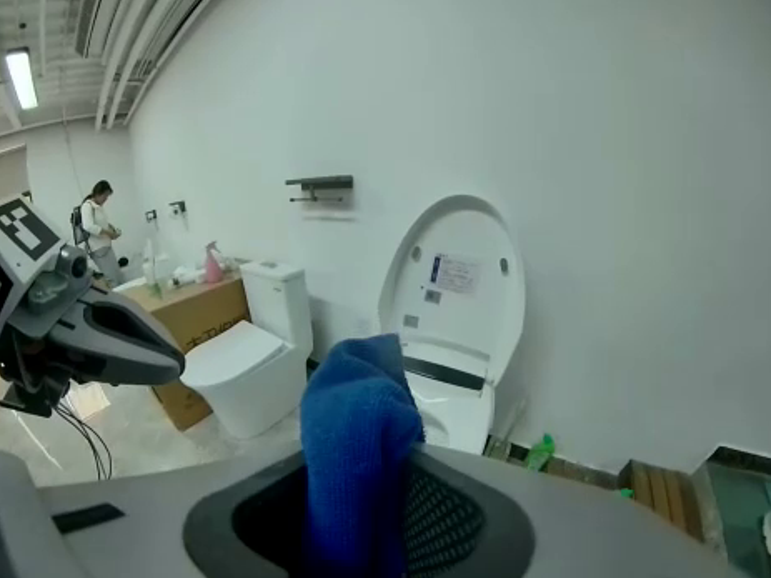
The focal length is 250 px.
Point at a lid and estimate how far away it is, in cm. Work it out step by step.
Location: (455, 292)
Edges: (395, 253), (524, 307)
Size in the image = √((524 − 395)² + (307 − 253)²) = 140 px
True size ≈ 41.8 cm
Depth = focal length × true size / size in the image = 250 × 41.8 / 140 = 74.6 cm
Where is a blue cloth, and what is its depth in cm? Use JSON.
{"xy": [362, 425], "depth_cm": 7.5}
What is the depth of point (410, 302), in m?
0.830
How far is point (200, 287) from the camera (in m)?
1.125
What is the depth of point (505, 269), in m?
0.669
